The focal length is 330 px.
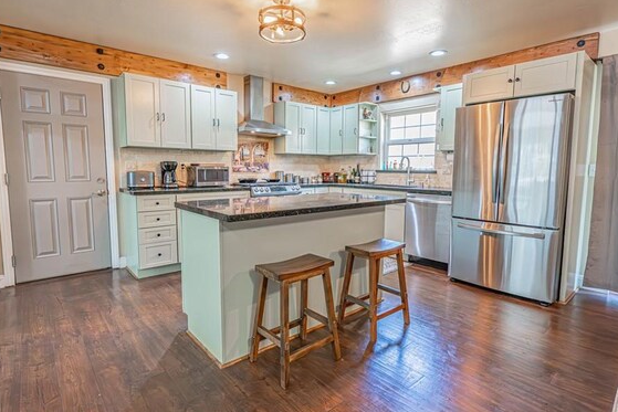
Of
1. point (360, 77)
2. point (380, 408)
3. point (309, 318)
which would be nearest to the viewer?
point (380, 408)

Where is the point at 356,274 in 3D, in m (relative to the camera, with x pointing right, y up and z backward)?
(0.40, -0.57, -2.78)

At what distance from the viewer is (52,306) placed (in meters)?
2.86

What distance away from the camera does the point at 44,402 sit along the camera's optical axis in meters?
1.72

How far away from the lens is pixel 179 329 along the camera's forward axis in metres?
2.47

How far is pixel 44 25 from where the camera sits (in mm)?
3102

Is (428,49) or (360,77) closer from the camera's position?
(428,49)

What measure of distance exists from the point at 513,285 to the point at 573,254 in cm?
70

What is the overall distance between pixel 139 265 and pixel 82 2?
2458 millimetres

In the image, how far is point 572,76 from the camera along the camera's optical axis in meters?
2.76

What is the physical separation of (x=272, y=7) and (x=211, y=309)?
2.14m

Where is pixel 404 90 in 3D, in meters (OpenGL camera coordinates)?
(1.43, 1.75, -4.86)

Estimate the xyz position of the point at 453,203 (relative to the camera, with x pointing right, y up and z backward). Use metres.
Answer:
(1.56, 0.03, -3.52)

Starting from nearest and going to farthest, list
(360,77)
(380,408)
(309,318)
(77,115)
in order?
(380,408), (309,318), (77,115), (360,77)

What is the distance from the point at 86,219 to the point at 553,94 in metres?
4.85

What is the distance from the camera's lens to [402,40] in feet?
11.0

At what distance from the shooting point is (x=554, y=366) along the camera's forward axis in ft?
6.72

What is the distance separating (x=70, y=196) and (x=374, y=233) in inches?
128

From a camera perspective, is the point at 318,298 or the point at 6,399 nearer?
the point at 6,399

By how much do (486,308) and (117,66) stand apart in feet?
15.1

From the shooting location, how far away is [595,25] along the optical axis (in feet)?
9.71

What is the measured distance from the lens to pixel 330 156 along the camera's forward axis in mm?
6056
